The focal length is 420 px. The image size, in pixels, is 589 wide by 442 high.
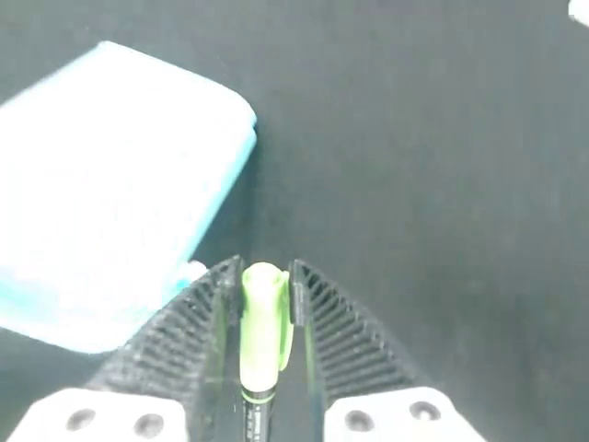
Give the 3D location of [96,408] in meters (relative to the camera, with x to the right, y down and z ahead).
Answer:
(-0.034, 0.034, 0.074)

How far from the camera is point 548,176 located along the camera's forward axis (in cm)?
33.6

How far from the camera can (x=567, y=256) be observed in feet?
1.073

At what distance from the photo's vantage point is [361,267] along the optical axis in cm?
31.4

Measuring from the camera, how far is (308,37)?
33.8 centimetres

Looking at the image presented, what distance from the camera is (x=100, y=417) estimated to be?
72mm

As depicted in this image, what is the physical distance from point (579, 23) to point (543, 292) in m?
0.235

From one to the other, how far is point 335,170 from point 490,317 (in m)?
0.161

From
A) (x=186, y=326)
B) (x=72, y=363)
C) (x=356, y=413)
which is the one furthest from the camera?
(x=72, y=363)

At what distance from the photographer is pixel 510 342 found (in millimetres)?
314

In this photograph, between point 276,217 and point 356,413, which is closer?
point 356,413

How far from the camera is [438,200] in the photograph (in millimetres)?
326

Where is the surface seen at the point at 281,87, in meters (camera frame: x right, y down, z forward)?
(-0.006, -0.103, 0.330)

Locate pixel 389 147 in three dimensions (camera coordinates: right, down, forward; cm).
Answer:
(8.0, -5.6, 33.0)

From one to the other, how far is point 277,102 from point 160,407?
283 mm

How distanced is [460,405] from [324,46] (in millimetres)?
292

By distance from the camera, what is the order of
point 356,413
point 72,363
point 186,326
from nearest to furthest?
point 356,413, point 186,326, point 72,363

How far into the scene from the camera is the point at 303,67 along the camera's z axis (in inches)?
13.16

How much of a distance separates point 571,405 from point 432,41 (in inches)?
11.88

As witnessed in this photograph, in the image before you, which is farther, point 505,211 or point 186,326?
point 505,211

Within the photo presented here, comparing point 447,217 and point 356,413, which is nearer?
point 356,413

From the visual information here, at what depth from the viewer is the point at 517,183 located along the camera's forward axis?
333 millimetres

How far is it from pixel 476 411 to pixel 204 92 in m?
0.306
